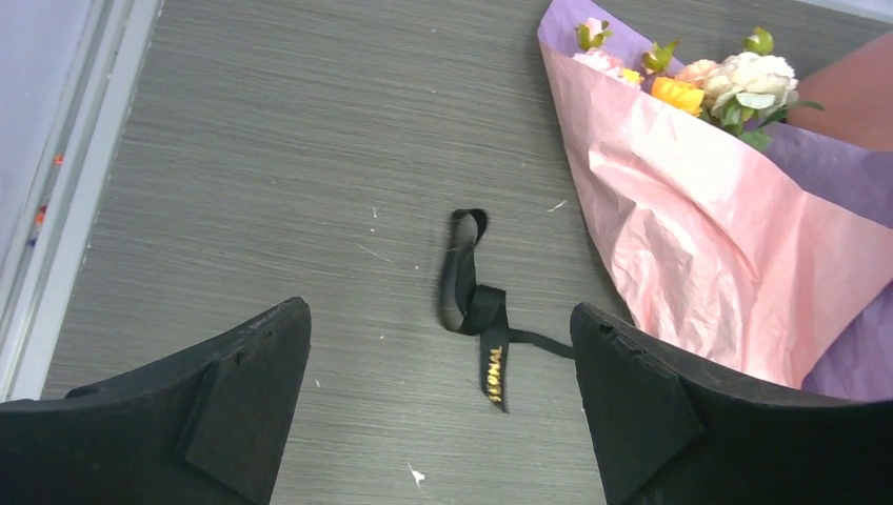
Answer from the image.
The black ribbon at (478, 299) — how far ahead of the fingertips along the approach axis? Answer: 6.5 in
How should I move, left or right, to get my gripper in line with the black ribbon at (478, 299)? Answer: right
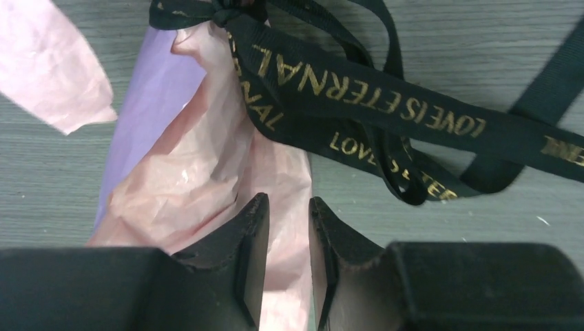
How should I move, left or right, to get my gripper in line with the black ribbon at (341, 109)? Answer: right
